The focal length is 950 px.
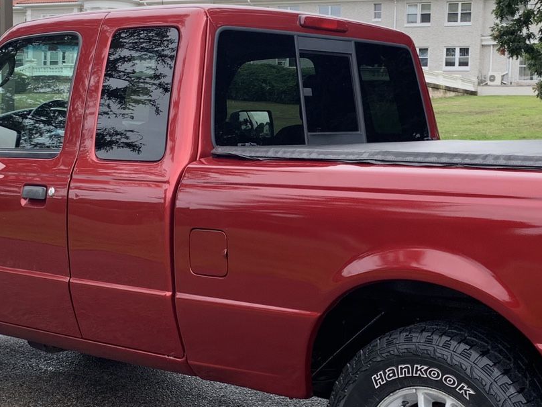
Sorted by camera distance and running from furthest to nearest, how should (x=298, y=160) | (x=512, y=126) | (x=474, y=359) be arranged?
(x=512, y=126) → (x=298, y=160) → (x=474, y=359)

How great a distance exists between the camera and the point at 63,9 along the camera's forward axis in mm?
64473

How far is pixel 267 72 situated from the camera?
4.00 m

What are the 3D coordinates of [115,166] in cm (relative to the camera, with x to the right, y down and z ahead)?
(-62, -15, 388)

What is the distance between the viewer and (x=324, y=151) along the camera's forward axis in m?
3.28

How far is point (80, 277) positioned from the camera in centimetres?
400

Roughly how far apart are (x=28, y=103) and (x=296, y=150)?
161 centimetres

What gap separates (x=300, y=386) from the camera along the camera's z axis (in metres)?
3.39

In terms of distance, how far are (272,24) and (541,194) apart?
5.64ft

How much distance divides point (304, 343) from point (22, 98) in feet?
6.41

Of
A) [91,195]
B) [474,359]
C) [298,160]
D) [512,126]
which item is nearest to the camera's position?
[474,359]

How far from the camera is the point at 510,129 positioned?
28.4 metres

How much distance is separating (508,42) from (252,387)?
49.5 feet

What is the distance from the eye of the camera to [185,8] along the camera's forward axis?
156 inches

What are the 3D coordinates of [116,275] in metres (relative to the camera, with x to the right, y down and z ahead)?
(-0.61, 0.29, 3.84)

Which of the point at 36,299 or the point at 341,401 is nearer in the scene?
the point at 341,401

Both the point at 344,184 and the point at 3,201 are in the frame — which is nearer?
the point at 344,184

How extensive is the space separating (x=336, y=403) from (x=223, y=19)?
1624mm

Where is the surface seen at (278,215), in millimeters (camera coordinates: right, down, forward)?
(29, 41, 3272)

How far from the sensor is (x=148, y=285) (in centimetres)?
373

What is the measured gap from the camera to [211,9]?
3.88 metres

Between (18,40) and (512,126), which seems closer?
(18,40)

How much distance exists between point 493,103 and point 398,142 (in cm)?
3867
